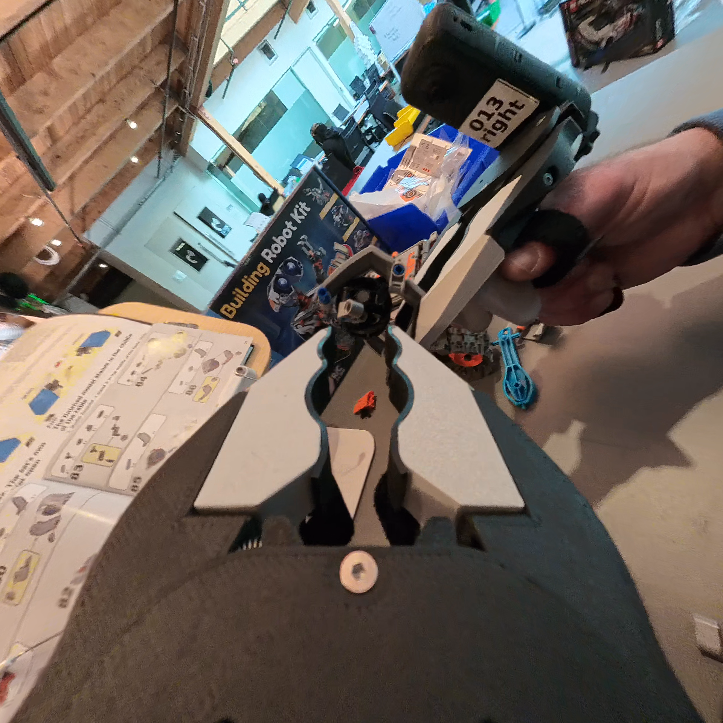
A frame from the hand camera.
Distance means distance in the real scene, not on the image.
Quick check: how far is pixel (x=460, y=564) from pixel (x=34, y=59)? Roughly is fine.
524 cm.
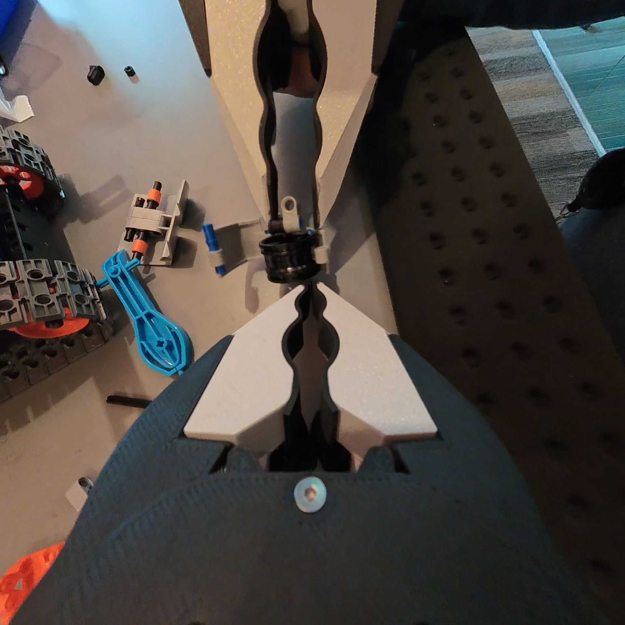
Quick check: how far is pixel (x=395, y=21) from pixel (x=61, y=454)? Roughly is fine.
26 cm.
